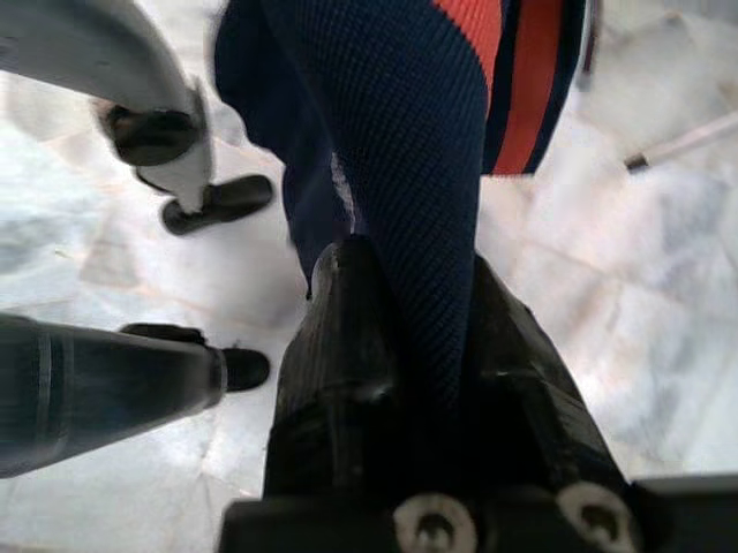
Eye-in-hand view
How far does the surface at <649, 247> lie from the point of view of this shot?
Around 88.6 cm.
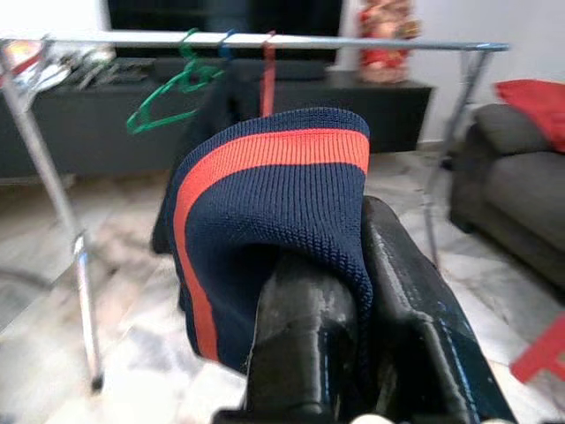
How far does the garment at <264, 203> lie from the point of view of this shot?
Around 6.8 cm.
